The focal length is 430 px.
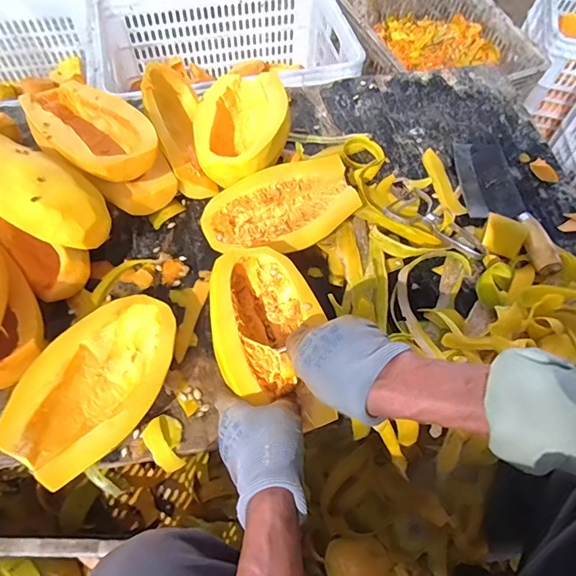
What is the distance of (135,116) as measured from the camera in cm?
57.9

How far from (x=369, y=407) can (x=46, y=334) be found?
0.398 metres

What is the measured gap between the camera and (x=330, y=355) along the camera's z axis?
387mm

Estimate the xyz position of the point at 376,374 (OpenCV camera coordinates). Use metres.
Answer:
(0.076, 0.074, 0.373)

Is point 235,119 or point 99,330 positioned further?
point 235,119

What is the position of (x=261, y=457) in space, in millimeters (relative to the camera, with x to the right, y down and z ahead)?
(-22, 143, 365)

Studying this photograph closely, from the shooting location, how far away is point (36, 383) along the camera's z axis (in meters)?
0.458

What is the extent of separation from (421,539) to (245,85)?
0.714 metres

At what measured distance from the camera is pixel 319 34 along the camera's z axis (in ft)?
3.355

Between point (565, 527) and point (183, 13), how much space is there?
1.155 meters

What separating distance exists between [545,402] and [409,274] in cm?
28.8

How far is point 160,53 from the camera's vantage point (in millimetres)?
1042

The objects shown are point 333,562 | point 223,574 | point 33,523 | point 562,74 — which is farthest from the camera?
point 562,74

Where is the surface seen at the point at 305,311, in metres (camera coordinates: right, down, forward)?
(0.019, 0.027, 0.492)

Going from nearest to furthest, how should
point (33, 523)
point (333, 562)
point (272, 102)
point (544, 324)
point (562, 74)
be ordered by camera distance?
1. point (544, 324)
2. point (333, 562)
3. point (272, 102)
4. point (33, 523)
5. point (562, 74)

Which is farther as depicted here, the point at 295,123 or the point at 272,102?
the point at 295,123

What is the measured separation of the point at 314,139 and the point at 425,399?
497 mm

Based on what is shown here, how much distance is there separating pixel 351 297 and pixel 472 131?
38.7cm

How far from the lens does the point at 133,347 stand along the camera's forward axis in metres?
0.511

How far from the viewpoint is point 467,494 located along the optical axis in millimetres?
580

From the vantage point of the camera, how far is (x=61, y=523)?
66.3 centimetres

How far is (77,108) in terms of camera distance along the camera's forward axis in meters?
0.625

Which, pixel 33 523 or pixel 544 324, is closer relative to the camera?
pixel 544 324
